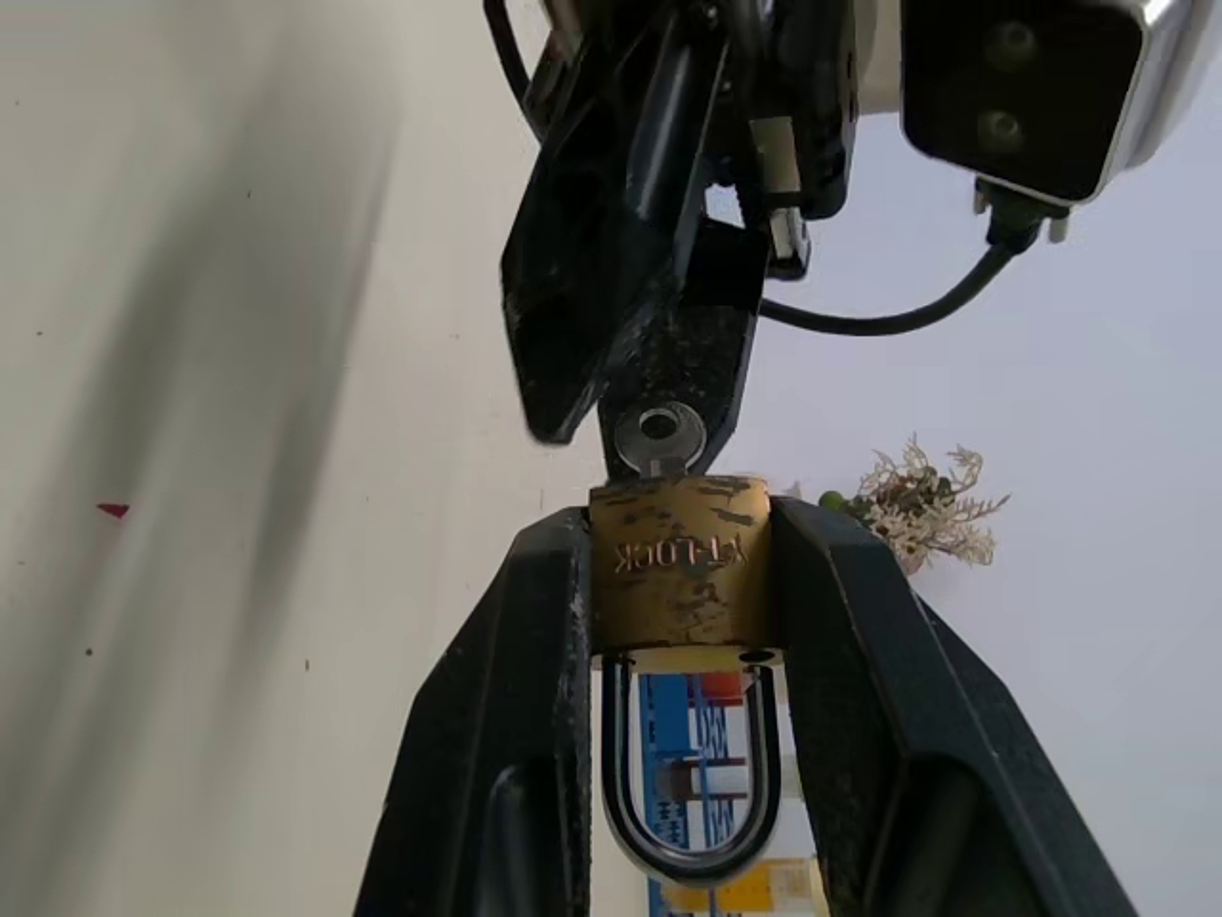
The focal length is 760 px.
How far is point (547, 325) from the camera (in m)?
0.097
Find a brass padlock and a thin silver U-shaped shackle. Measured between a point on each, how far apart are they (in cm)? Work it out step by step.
Brass padlock: pixel (680, 543), depth ≈ 9.2 cm
Thin silver U-shaped shackle: pixel (711, 868), depth ≈ 8.7 cm
Offset across the image ≈ 3.7 cm
Depth offset = 9.2 − 8.7 = 0.5 cm
Distance = √(offset across the image² + depth offset²) = √(3.7² + 0.5²) = 3.7 cm
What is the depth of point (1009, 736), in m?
0.062
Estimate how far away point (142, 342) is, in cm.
14.4
